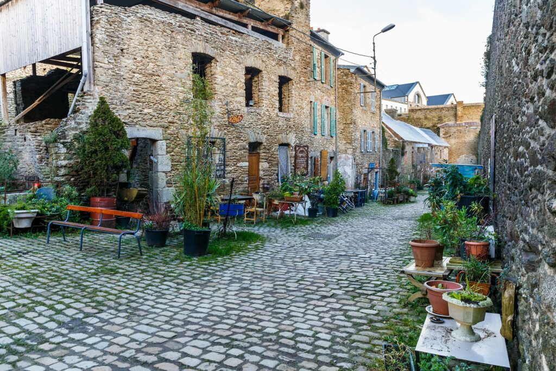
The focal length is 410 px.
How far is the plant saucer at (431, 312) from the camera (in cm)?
350.6
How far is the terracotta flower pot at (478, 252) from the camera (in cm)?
444.9
